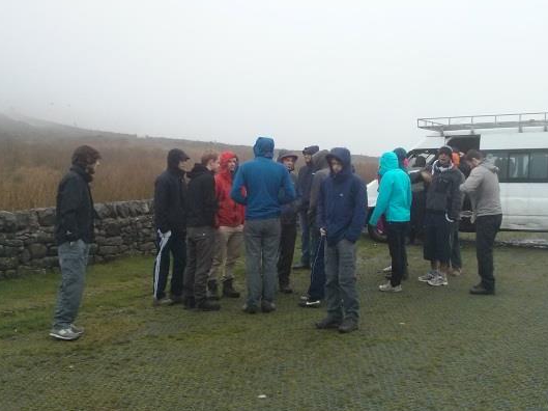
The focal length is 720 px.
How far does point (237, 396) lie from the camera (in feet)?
17.5

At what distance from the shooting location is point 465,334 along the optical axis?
709 centimetres

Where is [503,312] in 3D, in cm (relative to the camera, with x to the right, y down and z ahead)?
(262, 123, 810)

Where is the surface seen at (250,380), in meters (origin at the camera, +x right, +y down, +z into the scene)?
(-0.18, 1.37, 5.71)

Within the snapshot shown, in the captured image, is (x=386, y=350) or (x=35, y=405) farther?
(x=386, y=350)

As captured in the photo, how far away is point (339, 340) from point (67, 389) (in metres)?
2.57

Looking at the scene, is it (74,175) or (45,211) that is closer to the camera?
(74,175)

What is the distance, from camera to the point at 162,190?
8.46 metres

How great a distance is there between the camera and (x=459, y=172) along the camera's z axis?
10.0m

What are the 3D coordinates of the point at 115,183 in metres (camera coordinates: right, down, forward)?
(-2.99, -0.43, 13.87)

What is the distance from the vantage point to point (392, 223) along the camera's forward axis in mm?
9070

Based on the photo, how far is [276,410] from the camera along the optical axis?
5.03 m

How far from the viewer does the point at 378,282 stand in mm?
10310

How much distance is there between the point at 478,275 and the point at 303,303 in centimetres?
365

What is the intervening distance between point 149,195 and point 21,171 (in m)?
2.31

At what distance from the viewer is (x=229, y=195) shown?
866 centimetres

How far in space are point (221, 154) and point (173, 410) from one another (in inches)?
187

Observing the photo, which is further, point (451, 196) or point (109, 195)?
point (109, 195)

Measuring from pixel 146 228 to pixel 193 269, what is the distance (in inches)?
167

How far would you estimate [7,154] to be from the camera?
1620 cm

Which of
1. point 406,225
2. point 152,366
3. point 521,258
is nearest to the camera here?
point 152,366

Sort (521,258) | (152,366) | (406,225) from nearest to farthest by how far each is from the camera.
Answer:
(152,366), (406,225), (521,258)

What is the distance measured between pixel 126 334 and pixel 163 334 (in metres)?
0.36
